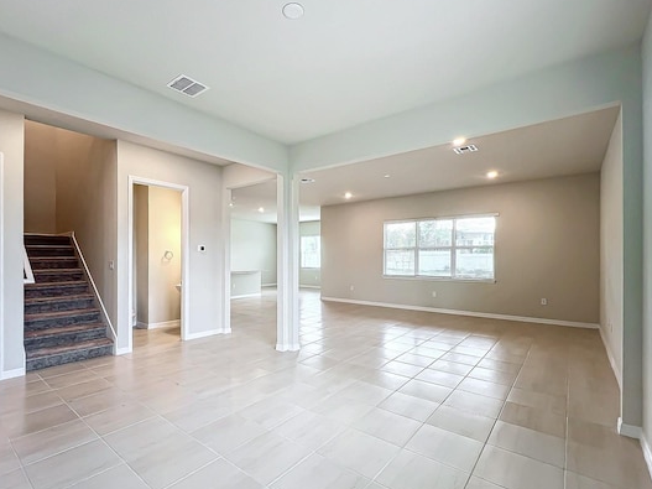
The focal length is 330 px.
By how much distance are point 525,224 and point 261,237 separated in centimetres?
920

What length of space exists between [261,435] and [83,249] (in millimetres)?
4598

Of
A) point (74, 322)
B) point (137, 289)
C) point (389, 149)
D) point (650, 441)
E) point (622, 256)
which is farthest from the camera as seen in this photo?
point (137, 289)

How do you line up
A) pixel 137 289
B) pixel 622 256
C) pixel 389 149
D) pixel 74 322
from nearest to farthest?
pixel 622 256 < pixel 389 149 < pixel 74 322 < pixel 137 289

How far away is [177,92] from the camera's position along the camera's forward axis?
2984 millimetres

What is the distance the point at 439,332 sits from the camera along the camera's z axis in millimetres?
5651

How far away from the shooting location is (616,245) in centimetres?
365

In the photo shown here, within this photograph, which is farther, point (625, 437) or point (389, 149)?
point (389, 149)

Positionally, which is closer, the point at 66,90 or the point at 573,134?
the point at 66,90

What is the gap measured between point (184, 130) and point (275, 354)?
2872 millimetres

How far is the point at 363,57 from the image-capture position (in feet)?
8.39

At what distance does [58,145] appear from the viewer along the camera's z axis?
5.96 m

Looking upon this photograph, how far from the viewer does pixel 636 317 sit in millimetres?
2424

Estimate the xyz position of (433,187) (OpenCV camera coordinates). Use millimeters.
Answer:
(2294, -1212, 7316)

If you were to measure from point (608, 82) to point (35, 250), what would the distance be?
7125 mm

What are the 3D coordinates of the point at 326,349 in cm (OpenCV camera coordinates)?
(-2, 147, 451)

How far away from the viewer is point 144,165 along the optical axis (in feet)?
14.9

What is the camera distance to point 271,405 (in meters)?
2.74

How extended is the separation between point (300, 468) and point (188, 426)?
3.25ft

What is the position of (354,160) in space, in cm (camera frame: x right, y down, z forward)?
(32, -98, 394)

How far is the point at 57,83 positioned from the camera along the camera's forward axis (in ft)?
7.83

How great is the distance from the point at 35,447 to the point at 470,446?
2950 mm
